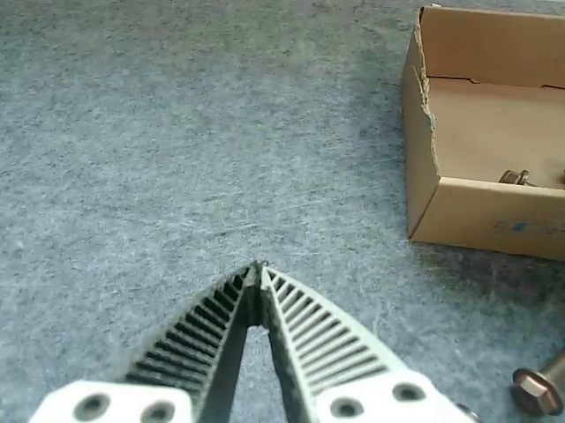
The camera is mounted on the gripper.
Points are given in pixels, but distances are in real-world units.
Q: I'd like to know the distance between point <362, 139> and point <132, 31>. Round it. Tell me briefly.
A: Between point <362, 139> and point <132, 31>, the distance is 23 centimetres.
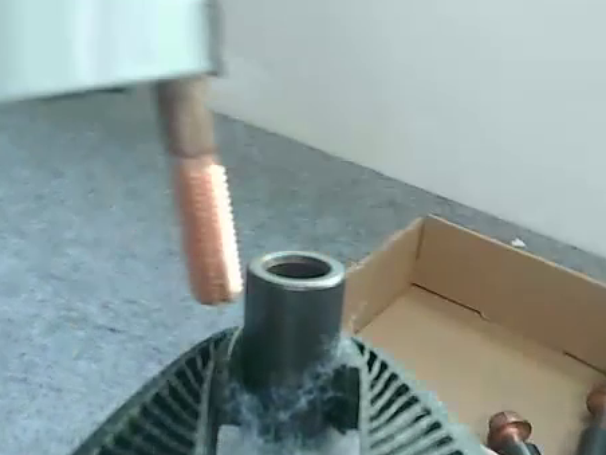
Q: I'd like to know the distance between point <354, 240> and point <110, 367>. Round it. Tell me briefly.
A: Between point <354, 240> and point <110, 367>, the distance is 20 centimetres.
